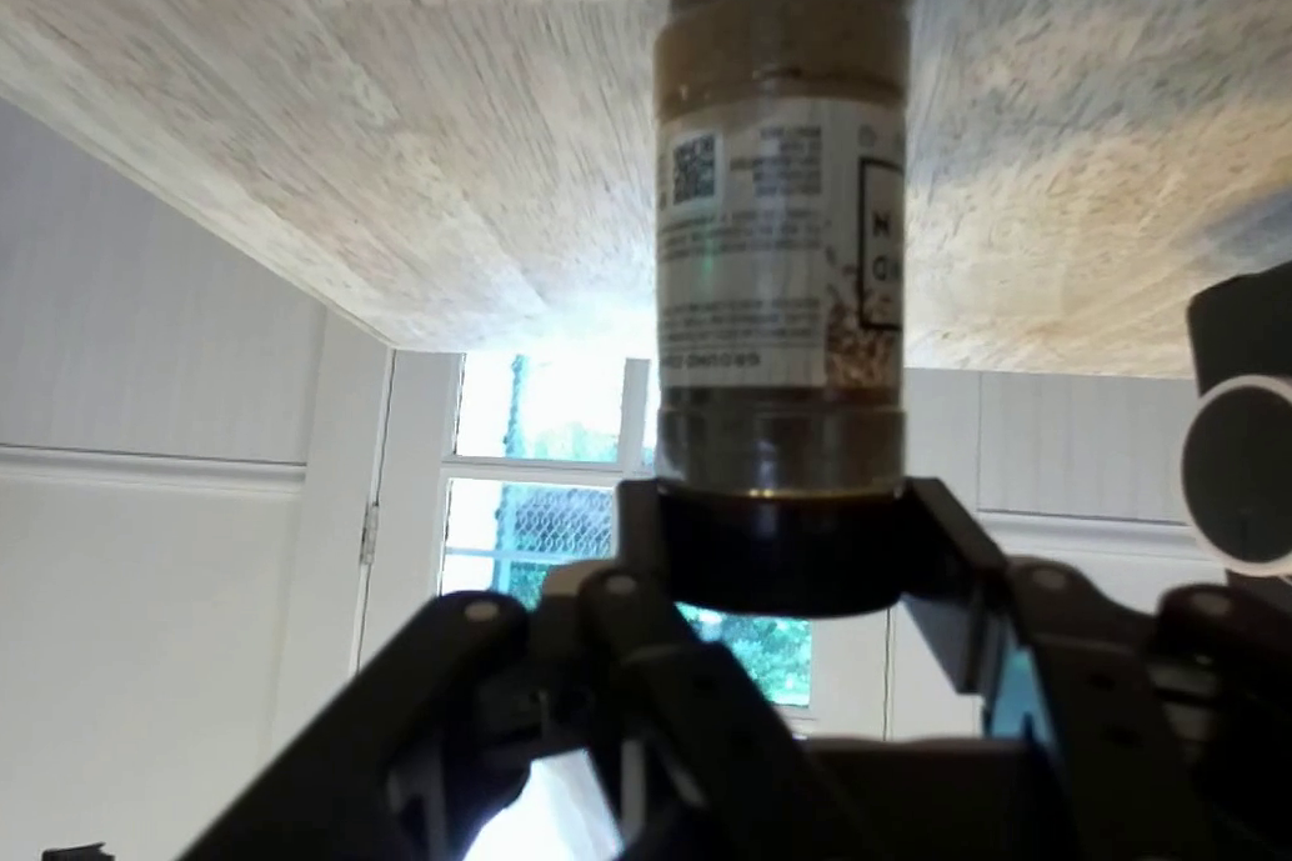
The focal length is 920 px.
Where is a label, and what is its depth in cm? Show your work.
Location: (781, 181)
Opposite edges: (779, 385), (781, 97)
Size in pixels = √((781 - 779)² + (385 - 97)²) = 288 px
Actual size ≈ 4.6 cm
Distance from the camera = focal length · actual size / size in pixels = 920 · 4.6 / 288 = 14.7 cm
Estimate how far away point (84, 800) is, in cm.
170.5
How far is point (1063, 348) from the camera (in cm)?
37.4
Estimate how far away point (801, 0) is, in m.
0.15
